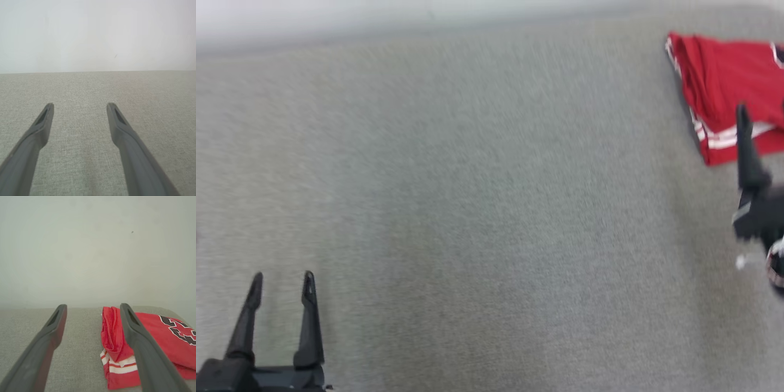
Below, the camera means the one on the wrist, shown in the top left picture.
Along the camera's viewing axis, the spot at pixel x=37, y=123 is 8 centimetres out.
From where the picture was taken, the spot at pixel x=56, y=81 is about 31 centimetres away.
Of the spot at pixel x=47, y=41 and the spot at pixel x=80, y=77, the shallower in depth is the spot at pixel x=80, y=77.
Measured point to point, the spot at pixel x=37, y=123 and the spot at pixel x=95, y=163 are 10 centimetres apart.
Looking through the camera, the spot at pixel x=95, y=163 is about 15 centimetres away.
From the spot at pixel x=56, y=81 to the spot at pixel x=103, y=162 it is 22 centimetres.
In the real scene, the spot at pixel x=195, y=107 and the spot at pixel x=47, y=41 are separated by 47 centimetres, point to point.
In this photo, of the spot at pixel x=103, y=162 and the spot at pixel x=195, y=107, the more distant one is the spot at pixel x=195, y=107.
